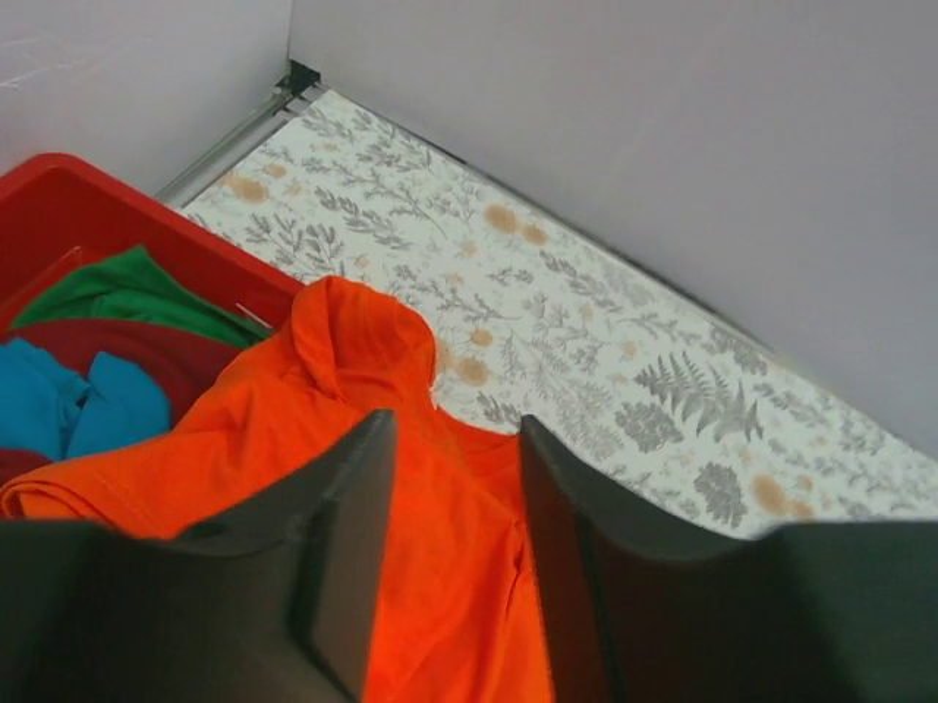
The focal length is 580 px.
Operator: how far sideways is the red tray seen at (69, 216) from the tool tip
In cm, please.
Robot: 26.9 centimeters to the left
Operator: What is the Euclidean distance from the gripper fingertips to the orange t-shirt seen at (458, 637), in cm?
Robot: 24.2 centimeters
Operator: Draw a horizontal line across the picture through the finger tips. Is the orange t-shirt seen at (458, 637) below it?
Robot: yes
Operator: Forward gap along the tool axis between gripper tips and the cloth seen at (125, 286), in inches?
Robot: 8.1 inches
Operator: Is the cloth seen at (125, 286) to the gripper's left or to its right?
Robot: left
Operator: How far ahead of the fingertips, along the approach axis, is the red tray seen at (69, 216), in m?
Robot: 0.243 meters
